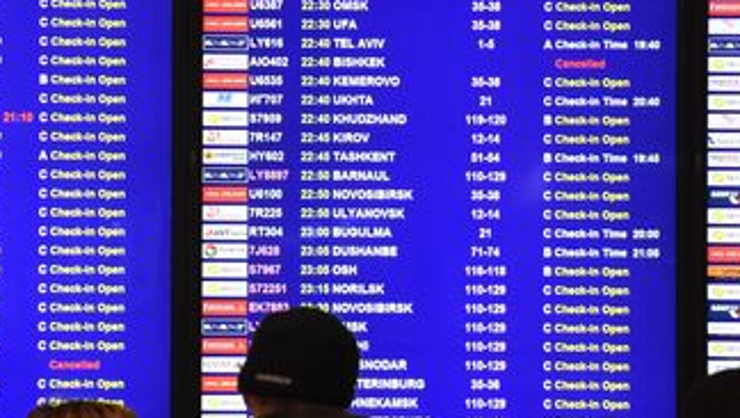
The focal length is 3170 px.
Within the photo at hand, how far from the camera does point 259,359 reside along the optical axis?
643cm

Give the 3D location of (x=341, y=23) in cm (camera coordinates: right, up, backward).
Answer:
(-9, 60, -1037)

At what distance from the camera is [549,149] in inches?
409

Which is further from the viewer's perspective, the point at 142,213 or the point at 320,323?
the point at 142,213

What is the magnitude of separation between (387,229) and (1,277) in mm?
1256

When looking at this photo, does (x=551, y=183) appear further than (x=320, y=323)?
Yes

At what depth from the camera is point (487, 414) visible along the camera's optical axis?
10.3m

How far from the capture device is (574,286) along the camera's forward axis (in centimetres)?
1032

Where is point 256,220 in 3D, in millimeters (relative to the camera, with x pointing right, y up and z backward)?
(-368, -37, -10322)

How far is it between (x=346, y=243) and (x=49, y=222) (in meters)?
0.96

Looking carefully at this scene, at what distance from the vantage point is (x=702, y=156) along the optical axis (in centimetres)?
1035

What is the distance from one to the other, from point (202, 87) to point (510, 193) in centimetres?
106

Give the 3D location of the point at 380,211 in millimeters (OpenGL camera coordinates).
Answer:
(33, -7, -10293)

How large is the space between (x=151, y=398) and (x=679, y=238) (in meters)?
1.79

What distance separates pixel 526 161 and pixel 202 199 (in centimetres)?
107

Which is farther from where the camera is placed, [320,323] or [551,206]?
[551,206]

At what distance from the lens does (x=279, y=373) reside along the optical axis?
251 inches

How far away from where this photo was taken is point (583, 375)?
10311 millimetres

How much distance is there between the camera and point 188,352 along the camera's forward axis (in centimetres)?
1021

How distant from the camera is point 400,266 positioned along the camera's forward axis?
1027cm

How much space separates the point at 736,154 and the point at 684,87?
278 millimetres
